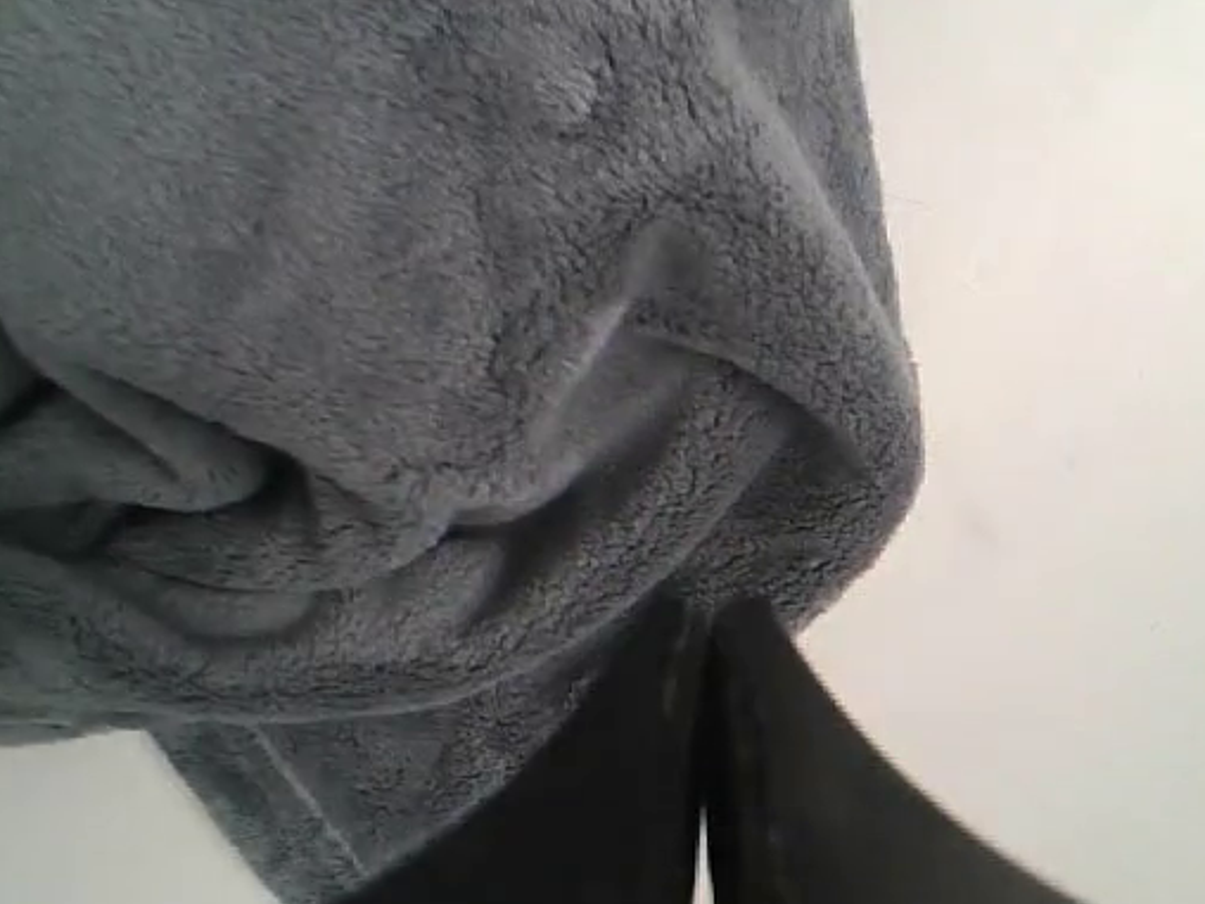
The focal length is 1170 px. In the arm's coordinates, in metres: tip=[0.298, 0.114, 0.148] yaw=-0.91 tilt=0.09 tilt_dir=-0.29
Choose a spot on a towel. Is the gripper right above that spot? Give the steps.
Towel: pixel (413, 278)
Where the gripper would land: (649, 406)
Offset right in the image ≈ -0.039 m
Offset up in the image ≈ 0.033 m
Image right, in the arm's axes = (cos(yaw), sin(yaw)) = (cos(-0.91), sin(-0.91)) = (0.614, -0.790)
Image up, in the arm's axes = (-sin(yaw), cos(yaw)) = (0.790, 0.614)
Move = offset right * image right + offset up * image up = -0.039 * (0.614, -0.790) + 0.033 * (0.790, 0.614) = (0.002, 0.051) m
Goal = tip + move = (0.298, 0.114) + (0.002, 0.051) = (0.300, 0.165) m
Length of the move = sqrt(0.002^2 + 0.051^2) = 0.051 m
Lined up (within 0.02 m)? 0.051 >= 0.02, so no
